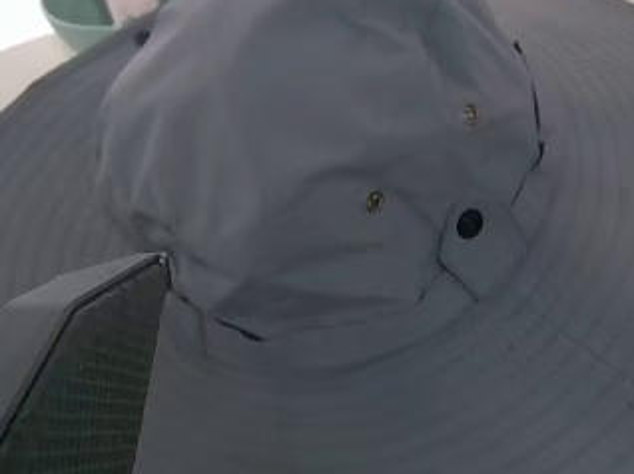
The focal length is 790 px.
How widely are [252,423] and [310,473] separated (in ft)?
0.07

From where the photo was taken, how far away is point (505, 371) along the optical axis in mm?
228

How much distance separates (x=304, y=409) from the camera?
0.23 meters

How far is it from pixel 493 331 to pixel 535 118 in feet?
0.25

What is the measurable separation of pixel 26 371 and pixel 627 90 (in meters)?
0.29

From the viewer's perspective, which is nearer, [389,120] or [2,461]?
[2,461]

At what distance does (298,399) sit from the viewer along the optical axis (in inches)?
9.07

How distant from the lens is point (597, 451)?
216mm

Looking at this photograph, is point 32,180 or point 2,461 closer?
point 2,461

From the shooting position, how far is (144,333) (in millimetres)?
95

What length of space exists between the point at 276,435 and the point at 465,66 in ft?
0.40

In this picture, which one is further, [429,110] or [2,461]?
[429,110]

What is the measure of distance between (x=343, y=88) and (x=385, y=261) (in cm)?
5.5

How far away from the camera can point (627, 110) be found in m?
0.30

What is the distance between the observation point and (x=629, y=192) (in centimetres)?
27.8

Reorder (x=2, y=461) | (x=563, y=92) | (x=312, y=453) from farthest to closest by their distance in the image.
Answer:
1. (x=563, y=92)
2. (x=312, y=453)
3. (x=2, y=461)

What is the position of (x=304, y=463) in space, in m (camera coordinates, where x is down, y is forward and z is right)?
(0.063, 0.221, -0.003)

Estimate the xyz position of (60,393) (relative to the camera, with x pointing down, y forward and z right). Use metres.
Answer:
(0.014, 0.073, -0.023)

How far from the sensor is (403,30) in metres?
0.23

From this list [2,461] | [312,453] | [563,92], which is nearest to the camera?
[2,461]

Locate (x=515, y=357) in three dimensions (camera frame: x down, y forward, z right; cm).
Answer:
(3.6, 23.0, 5.9)

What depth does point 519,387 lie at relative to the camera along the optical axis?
224 mm

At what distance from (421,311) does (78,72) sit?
0.19 metres
